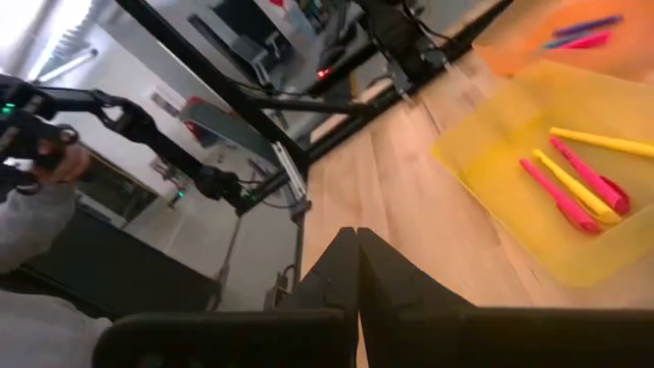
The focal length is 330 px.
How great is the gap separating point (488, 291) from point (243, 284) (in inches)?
93.94

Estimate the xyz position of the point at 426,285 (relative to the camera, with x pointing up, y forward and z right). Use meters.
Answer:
(-0.020, 0.068, 0.021)

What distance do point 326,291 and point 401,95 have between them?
2.514 ft

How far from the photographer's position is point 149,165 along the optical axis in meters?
5.484

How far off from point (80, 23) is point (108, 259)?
4.149 meters

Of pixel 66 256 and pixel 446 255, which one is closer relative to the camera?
pixel 446 255

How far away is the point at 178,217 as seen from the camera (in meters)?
5.125

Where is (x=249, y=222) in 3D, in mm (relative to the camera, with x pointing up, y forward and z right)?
(-350, 3203, -719)

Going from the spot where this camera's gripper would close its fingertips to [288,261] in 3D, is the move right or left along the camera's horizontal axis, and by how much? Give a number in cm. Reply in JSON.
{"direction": "left", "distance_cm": 8.6}

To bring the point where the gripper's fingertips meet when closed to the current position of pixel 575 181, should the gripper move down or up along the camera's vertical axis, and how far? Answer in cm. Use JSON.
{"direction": "up", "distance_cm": 2.4}

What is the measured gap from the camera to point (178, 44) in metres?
0.685

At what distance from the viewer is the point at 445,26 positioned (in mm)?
852

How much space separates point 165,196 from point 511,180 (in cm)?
601.7

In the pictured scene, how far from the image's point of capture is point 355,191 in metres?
0.665

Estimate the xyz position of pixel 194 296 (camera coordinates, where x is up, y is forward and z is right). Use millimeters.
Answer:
(-857, 2547, -1001)

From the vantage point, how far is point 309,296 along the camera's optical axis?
6.2cm

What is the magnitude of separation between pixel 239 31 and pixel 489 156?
547.5 cm

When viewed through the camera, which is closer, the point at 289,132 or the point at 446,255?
the point at 446,255

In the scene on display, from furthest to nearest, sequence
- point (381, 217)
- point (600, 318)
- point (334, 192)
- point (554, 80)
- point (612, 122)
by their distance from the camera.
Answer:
1. point (334, 192)
2. point (381, 217)
3. point (554, 80)
4. point (612, 122)
5. point (600, 318)

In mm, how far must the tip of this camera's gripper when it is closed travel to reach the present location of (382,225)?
447

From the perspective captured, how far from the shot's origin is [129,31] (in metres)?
4.767

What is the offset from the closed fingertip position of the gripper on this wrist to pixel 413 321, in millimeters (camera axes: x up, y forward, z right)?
(-4, -54, 4)

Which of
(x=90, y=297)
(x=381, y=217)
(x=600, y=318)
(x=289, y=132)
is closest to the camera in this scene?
(x=600, y=318)

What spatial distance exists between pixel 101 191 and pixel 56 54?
2.017 metres

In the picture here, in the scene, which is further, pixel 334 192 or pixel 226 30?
pixel 226 30

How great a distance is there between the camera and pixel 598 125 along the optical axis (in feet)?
1.287

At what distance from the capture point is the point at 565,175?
0.371 m
